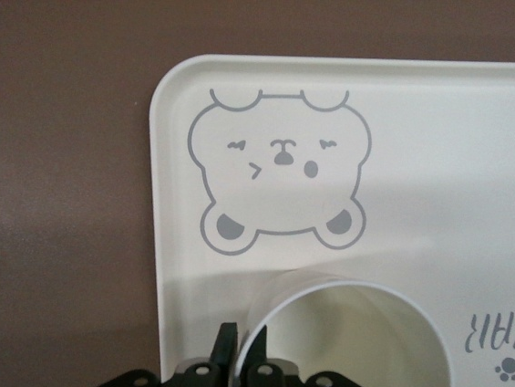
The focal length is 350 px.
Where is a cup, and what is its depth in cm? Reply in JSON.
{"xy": [357, 329], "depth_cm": 19.5}
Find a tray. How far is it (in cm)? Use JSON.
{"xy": [400, 175], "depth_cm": 20.8}
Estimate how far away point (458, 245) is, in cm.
21.4
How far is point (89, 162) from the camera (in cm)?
18.8
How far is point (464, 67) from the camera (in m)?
0.202
